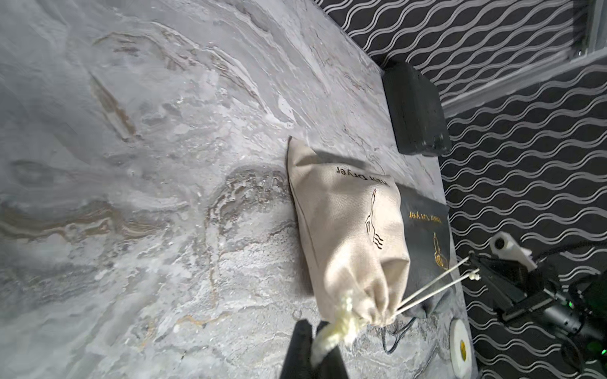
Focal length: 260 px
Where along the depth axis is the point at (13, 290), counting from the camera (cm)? The point at (13, 290) sits about 14.9 cm away.
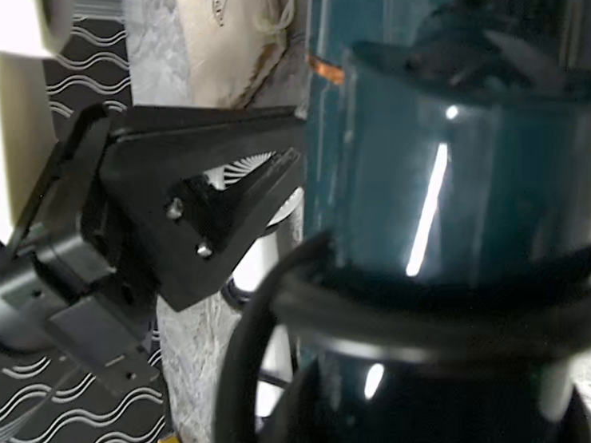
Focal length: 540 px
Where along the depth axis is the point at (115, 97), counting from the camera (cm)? The point at (115, 97) sits about 95.8 cm away.
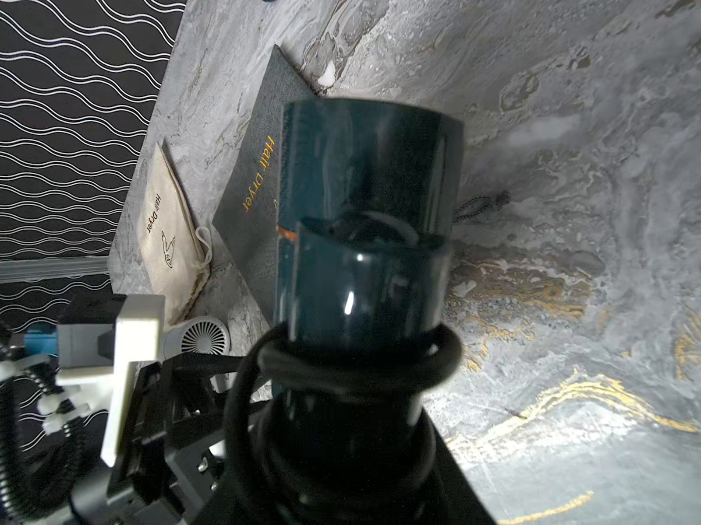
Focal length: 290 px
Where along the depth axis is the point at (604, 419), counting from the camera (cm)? The point at (604, 419) sits about 15.6 cm away.
